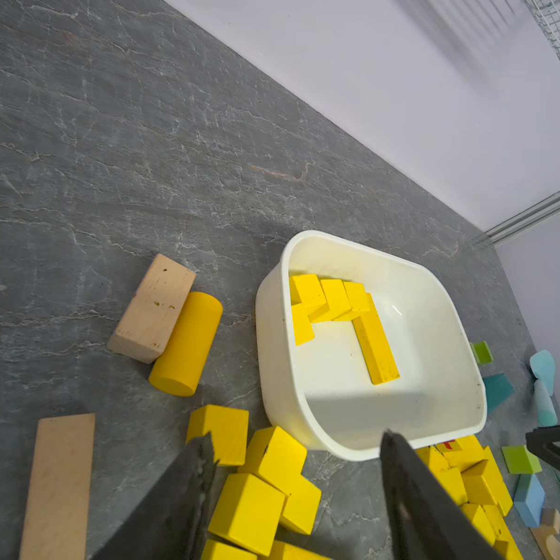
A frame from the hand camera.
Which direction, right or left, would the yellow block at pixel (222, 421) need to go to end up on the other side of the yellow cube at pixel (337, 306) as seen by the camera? right
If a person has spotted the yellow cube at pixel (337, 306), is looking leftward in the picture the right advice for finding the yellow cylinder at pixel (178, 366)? yes
